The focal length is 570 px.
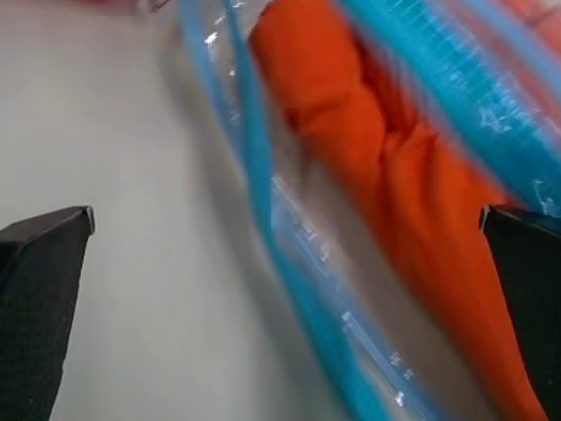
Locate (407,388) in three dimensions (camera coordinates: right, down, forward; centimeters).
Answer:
(3.3, 4.6, 15.3)

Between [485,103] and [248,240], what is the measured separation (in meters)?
0.082

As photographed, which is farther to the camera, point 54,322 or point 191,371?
point 191,371

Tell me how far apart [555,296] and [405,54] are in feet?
0.208

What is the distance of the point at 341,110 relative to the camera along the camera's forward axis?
0.553ft

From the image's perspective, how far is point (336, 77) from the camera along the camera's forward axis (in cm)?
17.1

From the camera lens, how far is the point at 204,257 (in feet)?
0.542

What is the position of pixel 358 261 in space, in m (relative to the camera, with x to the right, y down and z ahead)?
(0.023, 0.015, 0.174)

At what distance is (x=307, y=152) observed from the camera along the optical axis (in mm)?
191

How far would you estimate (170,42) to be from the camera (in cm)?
20.6

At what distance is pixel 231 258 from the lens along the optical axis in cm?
16.7

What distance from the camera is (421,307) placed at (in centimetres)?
16.7

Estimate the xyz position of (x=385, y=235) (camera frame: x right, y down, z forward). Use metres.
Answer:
(0.030, 0.007, 0.169)

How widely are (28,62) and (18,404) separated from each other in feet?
0.495

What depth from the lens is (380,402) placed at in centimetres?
14.4

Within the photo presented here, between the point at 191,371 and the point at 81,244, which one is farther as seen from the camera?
the point at 191,371

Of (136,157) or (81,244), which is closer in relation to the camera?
(81,244)

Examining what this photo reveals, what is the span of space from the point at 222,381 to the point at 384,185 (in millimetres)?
70

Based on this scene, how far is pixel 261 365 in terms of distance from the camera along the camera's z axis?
152mm

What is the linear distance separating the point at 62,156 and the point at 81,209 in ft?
0.267

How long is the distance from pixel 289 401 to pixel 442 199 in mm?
67
